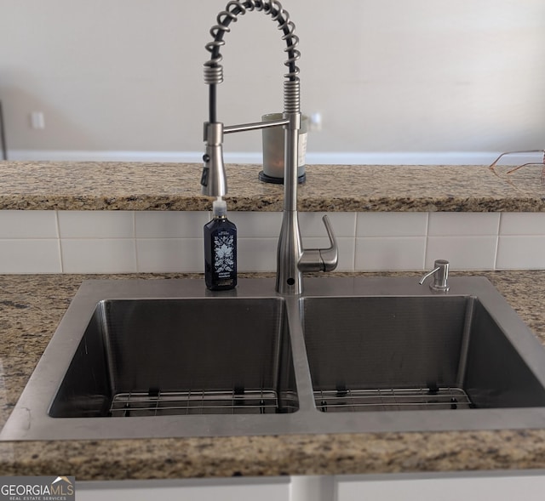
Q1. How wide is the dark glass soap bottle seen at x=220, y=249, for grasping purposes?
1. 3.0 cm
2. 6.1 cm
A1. 2. 6.1 cm

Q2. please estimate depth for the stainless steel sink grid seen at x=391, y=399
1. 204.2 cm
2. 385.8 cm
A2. 1. 204.2 cm

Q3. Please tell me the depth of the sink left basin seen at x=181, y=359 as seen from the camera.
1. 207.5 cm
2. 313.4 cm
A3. 1. 207.5 cm

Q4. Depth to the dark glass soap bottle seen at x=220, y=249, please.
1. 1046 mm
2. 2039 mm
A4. 2. 2039 mm

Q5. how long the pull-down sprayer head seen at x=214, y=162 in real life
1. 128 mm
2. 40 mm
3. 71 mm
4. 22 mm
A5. 1. 128 mm

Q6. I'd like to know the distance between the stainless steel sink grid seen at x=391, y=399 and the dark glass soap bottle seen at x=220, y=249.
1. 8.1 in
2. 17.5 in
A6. 2. 17.5 in

